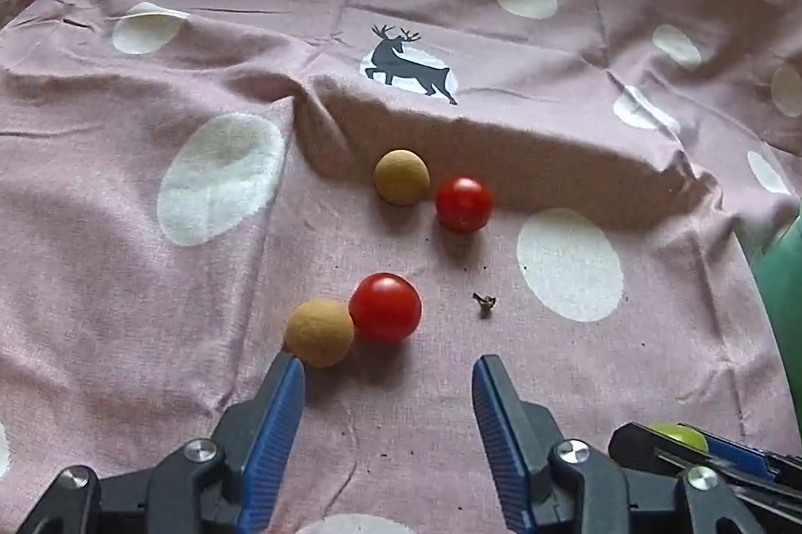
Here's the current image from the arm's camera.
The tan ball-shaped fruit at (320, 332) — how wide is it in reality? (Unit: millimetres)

27 mm

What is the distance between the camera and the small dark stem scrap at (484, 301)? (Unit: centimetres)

20.0 cm

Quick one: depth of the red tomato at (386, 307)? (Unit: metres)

0.169 m

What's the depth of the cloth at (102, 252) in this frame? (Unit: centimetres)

16.9 cm

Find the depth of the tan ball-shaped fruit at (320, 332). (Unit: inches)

6.2 in

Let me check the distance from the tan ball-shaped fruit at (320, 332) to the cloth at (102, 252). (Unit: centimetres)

10.9 cm

